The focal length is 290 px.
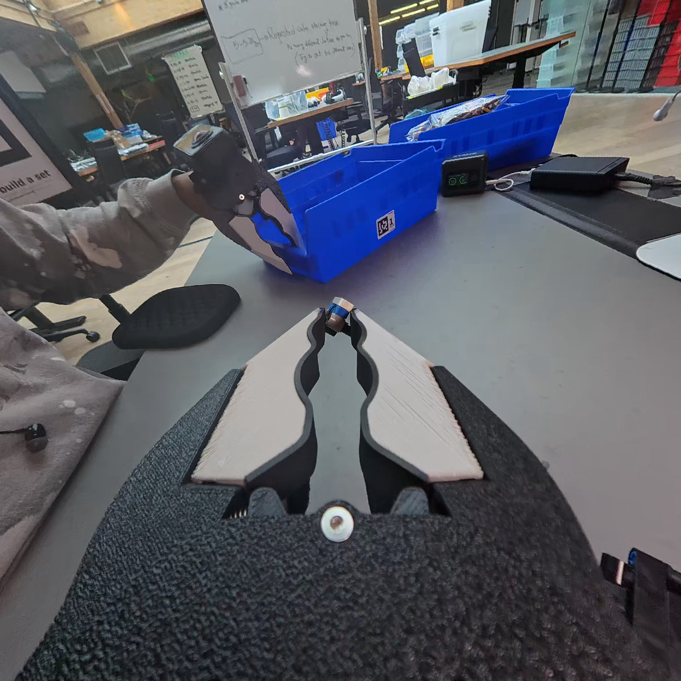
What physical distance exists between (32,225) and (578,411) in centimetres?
60.1

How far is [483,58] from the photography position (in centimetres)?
241.0

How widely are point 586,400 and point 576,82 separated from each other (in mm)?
6311

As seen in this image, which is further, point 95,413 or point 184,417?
point 95,413

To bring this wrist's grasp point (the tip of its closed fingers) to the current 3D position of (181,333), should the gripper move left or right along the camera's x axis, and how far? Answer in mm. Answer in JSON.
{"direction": "left", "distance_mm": 203}

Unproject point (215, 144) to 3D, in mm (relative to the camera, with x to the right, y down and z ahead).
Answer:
(-115, -181, 263)

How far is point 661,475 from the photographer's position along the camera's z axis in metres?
0.16

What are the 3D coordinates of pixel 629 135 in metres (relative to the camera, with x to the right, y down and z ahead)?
(2.470, -1.752, 2.440)

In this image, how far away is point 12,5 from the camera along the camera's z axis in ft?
13.37

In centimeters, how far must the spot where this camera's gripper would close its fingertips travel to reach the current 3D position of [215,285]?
35.8

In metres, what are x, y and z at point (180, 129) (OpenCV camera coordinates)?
(-2.283, -3.011, 4.073)

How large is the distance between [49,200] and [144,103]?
236.70 inches

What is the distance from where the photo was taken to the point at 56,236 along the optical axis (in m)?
0.37

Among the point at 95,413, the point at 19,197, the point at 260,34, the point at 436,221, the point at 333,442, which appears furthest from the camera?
the point at 260,34

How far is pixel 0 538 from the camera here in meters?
0.19

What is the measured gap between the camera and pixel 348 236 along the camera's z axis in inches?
15.22

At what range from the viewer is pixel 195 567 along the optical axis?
0.05 metres

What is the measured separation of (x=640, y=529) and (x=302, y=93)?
3.15m

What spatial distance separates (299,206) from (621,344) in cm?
49.6

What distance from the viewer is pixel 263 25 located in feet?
5.77

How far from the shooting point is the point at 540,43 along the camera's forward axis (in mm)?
2312

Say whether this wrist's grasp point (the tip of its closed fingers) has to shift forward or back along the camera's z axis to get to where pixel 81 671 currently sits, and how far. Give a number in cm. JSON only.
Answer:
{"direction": "back", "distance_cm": 11.6}

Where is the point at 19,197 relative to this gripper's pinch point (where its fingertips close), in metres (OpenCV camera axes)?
(-0.622, -0.262, 0.401)

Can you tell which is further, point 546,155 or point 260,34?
point 260,34

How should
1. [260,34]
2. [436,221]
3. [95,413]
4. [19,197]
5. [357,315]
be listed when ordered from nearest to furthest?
[357,315], [95,413], [436,221], [19,197], [260,34]

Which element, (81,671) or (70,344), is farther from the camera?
(70,344)

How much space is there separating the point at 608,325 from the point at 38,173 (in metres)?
0.94
